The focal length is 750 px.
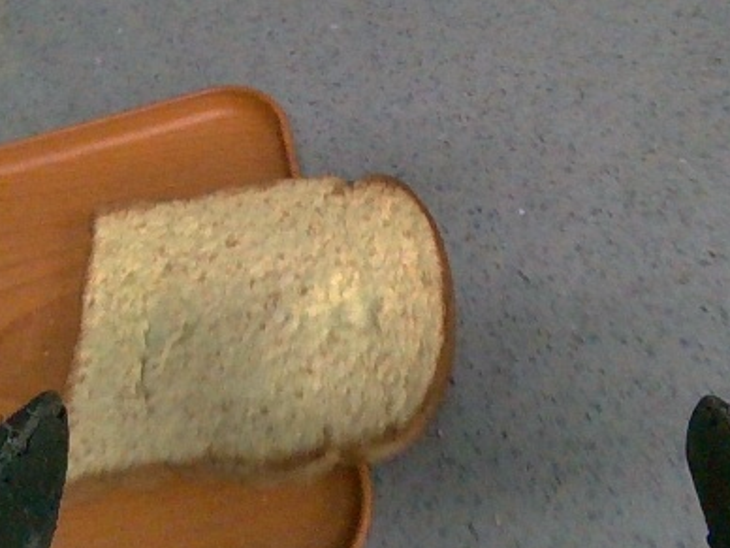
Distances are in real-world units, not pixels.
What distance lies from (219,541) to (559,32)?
0.267 m

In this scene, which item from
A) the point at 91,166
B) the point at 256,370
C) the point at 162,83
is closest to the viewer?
the point at 256,370

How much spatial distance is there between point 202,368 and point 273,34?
19.2 cm

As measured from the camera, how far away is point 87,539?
0.260 meters

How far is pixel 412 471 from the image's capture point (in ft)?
0.862

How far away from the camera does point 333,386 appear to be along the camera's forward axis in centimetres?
24.6

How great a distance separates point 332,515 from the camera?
25.6cm

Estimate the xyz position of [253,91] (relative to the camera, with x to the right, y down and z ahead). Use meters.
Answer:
(-0.051, -0.083, 0.337)

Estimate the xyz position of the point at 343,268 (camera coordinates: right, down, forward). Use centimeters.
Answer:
(-0.8, -0.2, 26.4)

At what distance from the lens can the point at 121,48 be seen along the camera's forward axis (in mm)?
382

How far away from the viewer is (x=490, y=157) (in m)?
0.322

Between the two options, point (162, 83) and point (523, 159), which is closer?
point (523, 159)

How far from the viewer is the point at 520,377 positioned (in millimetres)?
275

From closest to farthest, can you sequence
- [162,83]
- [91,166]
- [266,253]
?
[266,253]
[91,166]
[162,83]

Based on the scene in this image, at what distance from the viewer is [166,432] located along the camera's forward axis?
0.252 m

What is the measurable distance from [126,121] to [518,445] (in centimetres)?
22.3

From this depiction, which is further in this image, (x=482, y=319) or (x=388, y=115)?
(x=388, y=115)

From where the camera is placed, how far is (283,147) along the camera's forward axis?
330 mm

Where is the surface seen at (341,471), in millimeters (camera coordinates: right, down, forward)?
(-8, 68, 262)

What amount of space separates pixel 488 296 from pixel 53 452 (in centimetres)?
21.7

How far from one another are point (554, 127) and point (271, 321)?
0.153 m

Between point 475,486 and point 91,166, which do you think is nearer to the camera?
point 475,486

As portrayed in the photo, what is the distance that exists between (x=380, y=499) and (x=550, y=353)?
8.1cm
